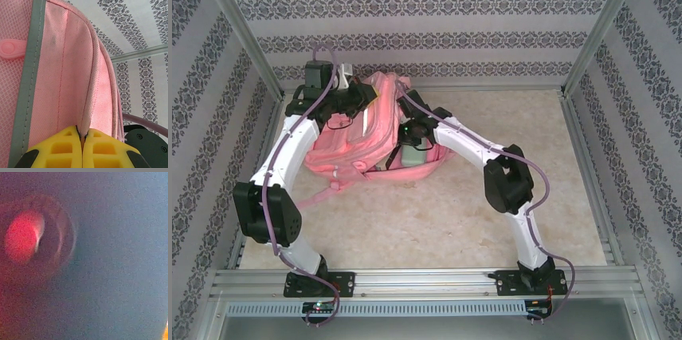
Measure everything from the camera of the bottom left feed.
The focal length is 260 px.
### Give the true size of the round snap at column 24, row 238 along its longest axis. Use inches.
0.5

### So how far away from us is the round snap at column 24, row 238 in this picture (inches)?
2.4

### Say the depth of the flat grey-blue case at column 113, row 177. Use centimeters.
5.6

